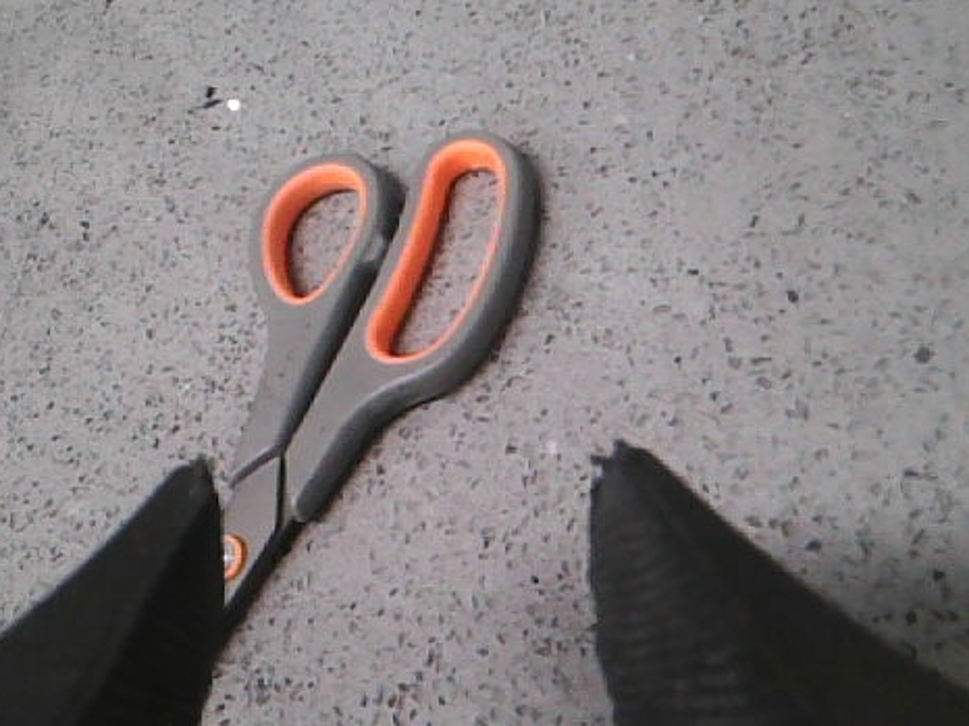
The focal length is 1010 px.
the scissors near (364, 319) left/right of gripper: Left
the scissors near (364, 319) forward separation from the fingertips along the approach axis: 123 millimetres
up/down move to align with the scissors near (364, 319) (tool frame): Down by 29 millimetres
